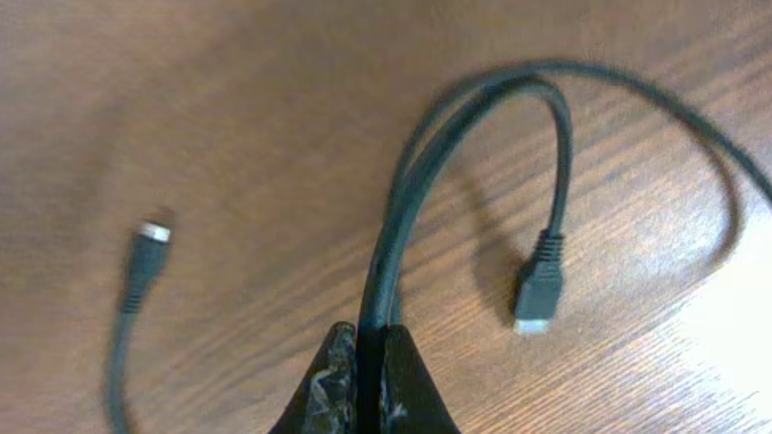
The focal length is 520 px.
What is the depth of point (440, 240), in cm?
25.1
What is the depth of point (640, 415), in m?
0.236
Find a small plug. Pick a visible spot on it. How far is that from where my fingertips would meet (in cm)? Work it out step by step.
Where the fingertips would meet: pixel (374, 352), depth: about 9.5 cm
Small plug: pixel (539, 294), depth: about 24.3 cm
Forward = object depth - fingertip depth = 24.3 - 9.5 = 14.8 cm
Right of the fingertips: about 7.6 cm
Down from the fingertips: about 2.5 cm
Straight-line distance = sqrt(forward^2 + right^2 + down^2) = sqrt(14.8^2 + 7.6^2 + 2.5^2) = 16.8 cm
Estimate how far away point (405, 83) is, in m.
0.261
